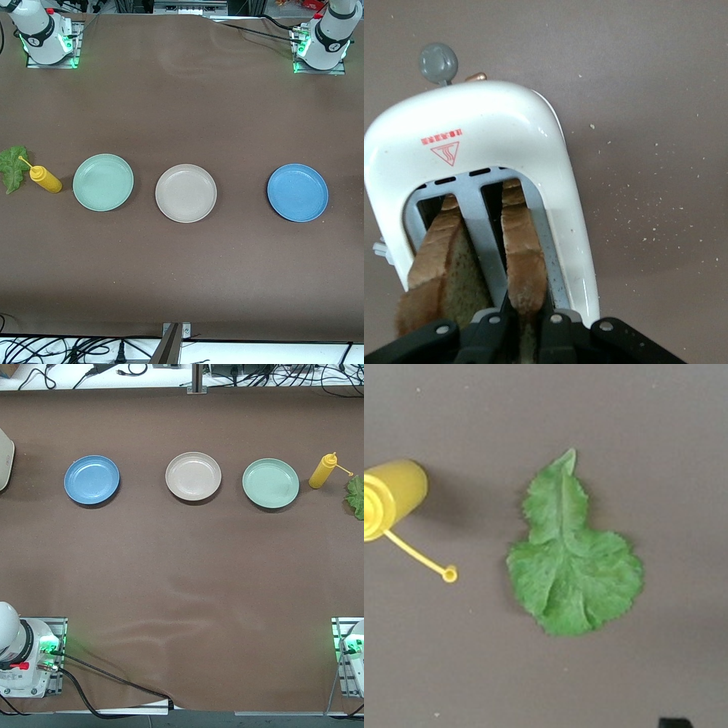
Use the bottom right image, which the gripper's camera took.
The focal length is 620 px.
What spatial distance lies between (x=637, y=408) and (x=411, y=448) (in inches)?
8.06

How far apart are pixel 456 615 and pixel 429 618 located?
2.6cm

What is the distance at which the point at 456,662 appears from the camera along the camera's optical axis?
600 millimetres

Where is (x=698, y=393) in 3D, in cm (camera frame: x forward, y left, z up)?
(54.2, -13.3, 13.4)

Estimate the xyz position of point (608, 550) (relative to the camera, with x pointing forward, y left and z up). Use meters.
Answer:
(0.562, -0.056, -0.004)

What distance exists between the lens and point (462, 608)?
58.7 centimetres

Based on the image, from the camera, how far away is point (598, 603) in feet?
1.90

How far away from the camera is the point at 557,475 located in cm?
55.1

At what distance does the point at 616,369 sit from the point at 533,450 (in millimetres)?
101

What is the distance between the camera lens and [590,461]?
0.56 m

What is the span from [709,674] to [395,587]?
12.15 inches

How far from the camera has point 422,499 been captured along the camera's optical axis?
535mm

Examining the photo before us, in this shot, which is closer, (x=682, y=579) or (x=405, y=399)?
(x=405, y=399)

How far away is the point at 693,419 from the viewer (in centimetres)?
54.8

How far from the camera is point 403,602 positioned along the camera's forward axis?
58.5cm

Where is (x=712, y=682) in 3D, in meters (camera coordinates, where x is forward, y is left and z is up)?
(0.606, -0.158, -0.129)

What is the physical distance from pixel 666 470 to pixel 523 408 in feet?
0.46

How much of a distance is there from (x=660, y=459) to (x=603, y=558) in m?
0.10

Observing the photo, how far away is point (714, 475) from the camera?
55.9 cm
